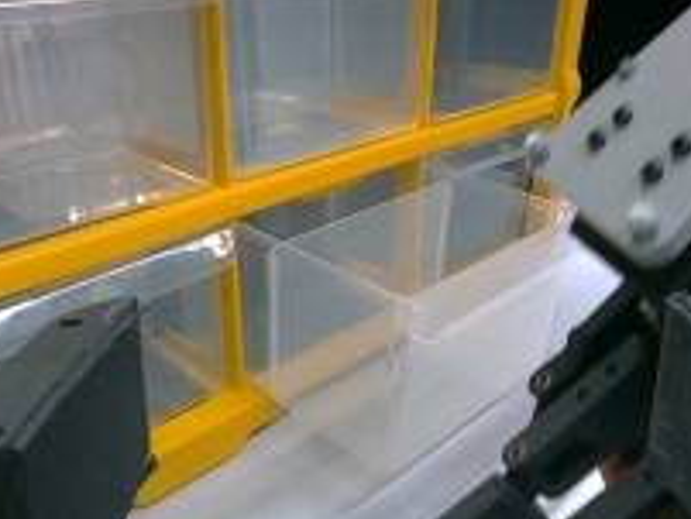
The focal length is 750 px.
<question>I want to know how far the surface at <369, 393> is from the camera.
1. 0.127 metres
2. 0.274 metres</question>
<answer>2</answer>
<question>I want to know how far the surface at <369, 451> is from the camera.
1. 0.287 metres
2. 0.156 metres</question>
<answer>1</answer>
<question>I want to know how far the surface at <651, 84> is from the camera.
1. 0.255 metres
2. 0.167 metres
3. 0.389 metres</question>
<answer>2</answer>
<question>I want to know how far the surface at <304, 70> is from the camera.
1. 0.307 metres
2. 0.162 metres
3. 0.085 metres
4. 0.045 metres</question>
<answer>1</answer>
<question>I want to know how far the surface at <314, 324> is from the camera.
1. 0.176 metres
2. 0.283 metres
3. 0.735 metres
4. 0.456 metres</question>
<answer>2</answer>
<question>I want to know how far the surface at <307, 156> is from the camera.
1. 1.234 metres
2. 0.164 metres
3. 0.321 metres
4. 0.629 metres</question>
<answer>3</answer>
